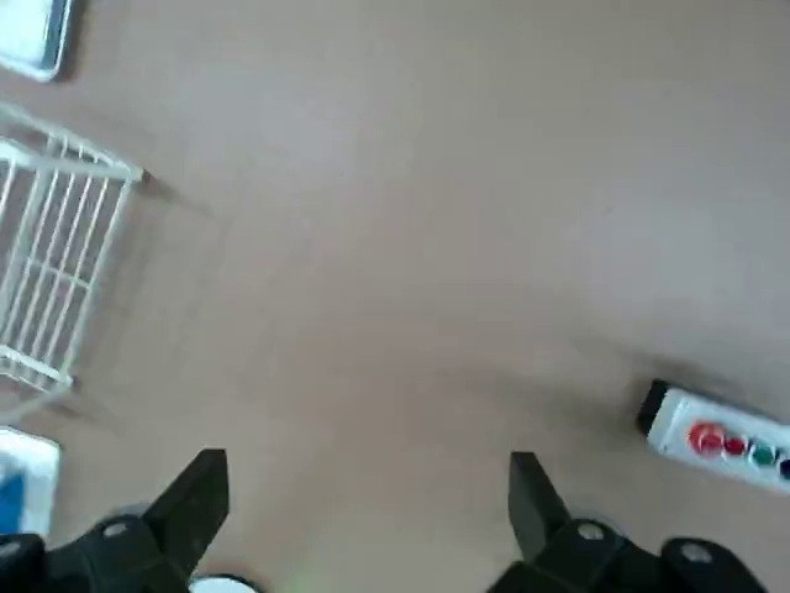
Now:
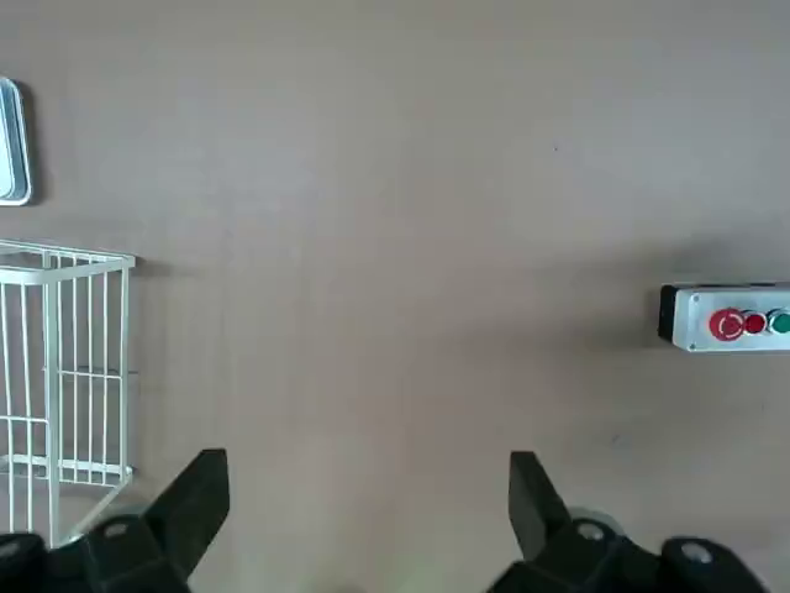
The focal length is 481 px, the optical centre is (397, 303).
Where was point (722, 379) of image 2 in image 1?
[682, 489]
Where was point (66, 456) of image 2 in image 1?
[9, 344]
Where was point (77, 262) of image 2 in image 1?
[81, 157]
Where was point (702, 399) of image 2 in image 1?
[656, 502]
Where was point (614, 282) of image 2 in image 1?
[609, 358]
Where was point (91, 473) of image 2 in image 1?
[30, 371]
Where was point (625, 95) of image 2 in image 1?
[685, 178]
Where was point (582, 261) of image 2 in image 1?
[585, 327]
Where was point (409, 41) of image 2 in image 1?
[489, 48]
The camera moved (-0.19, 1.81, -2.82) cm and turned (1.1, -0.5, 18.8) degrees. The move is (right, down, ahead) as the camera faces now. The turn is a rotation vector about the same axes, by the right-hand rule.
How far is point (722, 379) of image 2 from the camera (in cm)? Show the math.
In image 1: (682, 489)
Lens distortion: small
Corrected for the turn = (682, 489) rotated by (-1.1, 0.5, -18.8) degrees = (736, 397)
Disparity in y = 397 - 379 = 18 px
Pixels from centre = 397 - 303 = 94 px
Depth = (focal length * move down - pixels from centre * move ahead) / disparity = (481 * 1.81 - 94 * (-2.82)) / 18 = (870.61 - (-265.08)) / 18 = 1135.69 / 18 = 63.1 cm
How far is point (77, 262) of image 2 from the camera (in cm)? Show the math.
In image 1: (81, 157)
Lens distortion: small
Corrected for the turn = (81, 157) rotated by (-1.1, 0.5, -18.8) degrees = (60, 275)
Disparity in x = 60 - 77 = -17 px
Pixels from centre = 60 - 397 = -337 px
Depth = (focal length * move right - pixels from centre * move ahead) / disparity = (481 * (-0.19) - (-337) * (-2.82)) / (-17) = (-91.39 - 950.34) / (-17) = -1041.73 / (-17) = 61.3 cm
